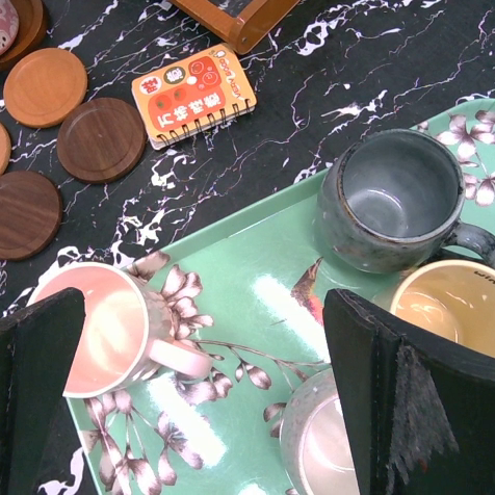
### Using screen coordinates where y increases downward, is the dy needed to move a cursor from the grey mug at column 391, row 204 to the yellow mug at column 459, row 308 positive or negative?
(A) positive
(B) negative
A

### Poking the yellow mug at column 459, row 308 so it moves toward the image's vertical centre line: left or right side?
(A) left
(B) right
B

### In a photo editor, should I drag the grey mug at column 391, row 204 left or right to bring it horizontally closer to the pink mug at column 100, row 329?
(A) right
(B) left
B

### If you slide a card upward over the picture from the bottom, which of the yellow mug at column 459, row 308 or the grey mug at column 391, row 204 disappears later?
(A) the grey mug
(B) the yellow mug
A

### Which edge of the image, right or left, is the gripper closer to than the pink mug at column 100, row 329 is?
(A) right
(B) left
A

